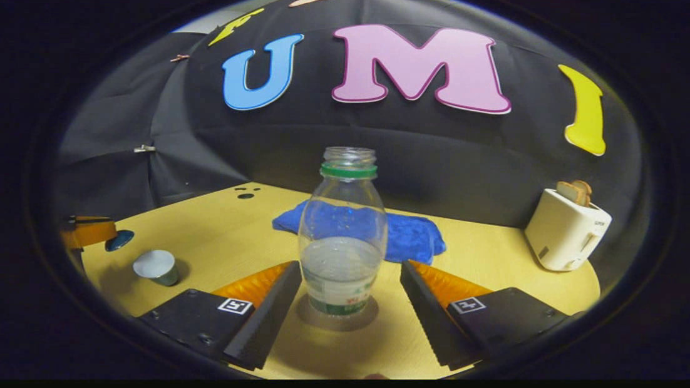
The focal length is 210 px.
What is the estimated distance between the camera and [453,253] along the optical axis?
0.321 metres

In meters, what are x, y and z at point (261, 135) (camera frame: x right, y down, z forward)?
(-0.257, -0.202, 0.549)

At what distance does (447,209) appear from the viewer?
1.471 feet

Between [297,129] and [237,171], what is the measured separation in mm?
376

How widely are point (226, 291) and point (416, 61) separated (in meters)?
0.472

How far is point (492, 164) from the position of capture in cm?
34.1

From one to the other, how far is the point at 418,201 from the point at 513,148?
275 millimetres

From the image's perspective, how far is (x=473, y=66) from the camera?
0.254 m

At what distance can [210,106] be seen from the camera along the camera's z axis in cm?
55.9

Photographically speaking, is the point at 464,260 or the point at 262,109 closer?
the point at 464,260

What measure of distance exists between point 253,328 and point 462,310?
0.092 metres

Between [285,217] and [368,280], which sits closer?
[368,280]

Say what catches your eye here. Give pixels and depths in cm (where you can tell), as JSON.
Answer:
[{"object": "uncovered teacup", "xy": [156, 266]}, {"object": "blue cloth", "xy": [409, 235], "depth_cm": 36.0}, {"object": "white toaster", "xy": [566, 229]}, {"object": "round coaster", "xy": [367, 321], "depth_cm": 19.2}]

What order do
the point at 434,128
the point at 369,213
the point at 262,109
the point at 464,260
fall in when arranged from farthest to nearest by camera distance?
the point at 262,109, the point at 434,128, the point at 464,260, the point at 369,213

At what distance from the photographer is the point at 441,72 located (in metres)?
0.291

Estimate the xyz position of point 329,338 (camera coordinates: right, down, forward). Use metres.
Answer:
(-0.019, 0.181, 0.164)

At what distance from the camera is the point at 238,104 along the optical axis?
504 millimetres

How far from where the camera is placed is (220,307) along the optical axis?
6.5 cm
